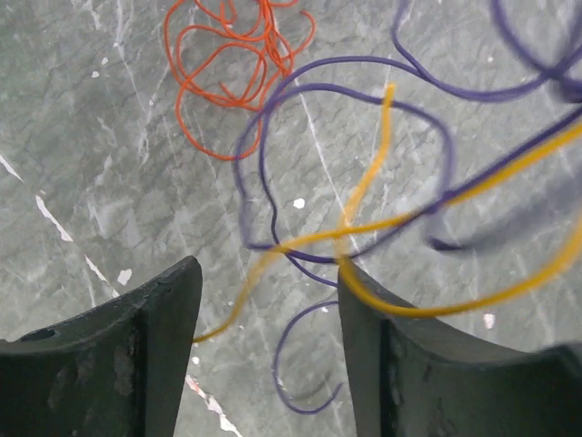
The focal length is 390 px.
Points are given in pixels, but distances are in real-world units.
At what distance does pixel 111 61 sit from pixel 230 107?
0.08 metres

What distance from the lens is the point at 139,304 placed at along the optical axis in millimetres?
96

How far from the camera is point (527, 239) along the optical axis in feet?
1.00

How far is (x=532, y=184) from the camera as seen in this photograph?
31.9cm

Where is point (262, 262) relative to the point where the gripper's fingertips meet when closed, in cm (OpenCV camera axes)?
(-0.9, 0.8, 8.9)

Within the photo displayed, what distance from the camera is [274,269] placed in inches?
9.40

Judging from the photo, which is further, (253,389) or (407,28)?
(407,28)

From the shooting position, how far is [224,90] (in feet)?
0.83

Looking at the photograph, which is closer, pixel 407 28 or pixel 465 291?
pixel 465 291

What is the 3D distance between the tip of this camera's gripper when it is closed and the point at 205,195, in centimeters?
10.2

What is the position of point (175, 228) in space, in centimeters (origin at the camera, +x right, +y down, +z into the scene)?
(-6.7, 0.6, 22.6)

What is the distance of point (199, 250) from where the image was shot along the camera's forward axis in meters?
0.23

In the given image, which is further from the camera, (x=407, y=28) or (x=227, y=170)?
(x=407, y=28)

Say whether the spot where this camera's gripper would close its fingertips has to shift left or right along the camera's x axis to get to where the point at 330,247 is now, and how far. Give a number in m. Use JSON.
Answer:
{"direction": "right", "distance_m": 0.034}

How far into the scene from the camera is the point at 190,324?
0.13 m

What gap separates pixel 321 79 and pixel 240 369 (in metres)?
0.20

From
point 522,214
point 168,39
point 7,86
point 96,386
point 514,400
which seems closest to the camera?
point 514,400

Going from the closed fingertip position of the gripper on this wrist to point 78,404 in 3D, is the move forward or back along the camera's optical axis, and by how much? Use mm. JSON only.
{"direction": "back", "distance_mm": 89}

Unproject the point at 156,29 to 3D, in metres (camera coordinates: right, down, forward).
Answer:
(-0.086, -0.121, 0.249)

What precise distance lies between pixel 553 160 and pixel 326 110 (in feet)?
0.68

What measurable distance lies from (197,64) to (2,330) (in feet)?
0.61

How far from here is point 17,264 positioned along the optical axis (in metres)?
0.20

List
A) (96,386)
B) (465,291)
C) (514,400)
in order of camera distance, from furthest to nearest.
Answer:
(465,291) → (96,386) → (514,400)

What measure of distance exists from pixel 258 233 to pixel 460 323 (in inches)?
6.03

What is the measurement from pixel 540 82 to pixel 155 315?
0.39 m

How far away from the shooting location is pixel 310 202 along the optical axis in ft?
0.84

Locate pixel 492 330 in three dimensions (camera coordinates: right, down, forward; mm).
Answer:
(142, 79, 277)
